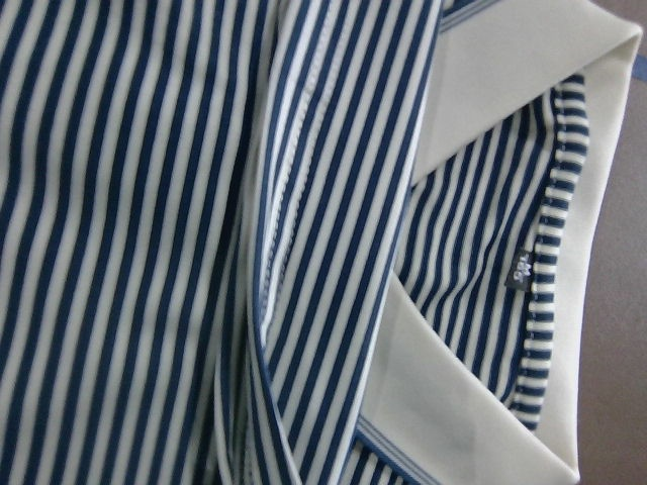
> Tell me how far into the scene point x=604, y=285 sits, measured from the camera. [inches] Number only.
7.4
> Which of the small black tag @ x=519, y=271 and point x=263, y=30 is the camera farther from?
small black tag @ x=519, y=271
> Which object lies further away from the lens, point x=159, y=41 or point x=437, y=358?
point x=437, y=358
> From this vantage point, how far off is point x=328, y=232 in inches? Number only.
5.5
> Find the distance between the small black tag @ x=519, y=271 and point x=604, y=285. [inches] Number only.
2.1
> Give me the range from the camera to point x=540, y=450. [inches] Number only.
6.4
